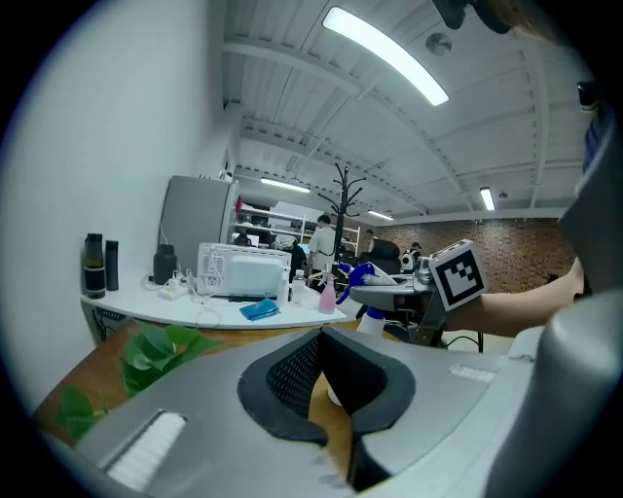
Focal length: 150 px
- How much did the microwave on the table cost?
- I can't tell what the microwave cost from the photo.
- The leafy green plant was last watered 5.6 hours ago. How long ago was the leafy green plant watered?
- The leafy green plant was last watered 5.6 hours ago.
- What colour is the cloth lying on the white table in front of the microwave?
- Blue
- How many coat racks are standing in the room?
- One
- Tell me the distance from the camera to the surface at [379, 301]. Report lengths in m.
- 0.20 metres
